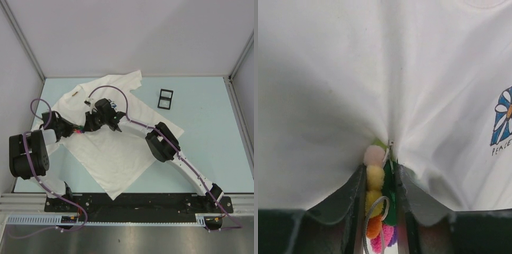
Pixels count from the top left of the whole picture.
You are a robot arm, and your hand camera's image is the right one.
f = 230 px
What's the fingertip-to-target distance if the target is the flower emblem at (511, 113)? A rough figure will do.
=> 22 cm.
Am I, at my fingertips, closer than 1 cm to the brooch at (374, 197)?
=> No.
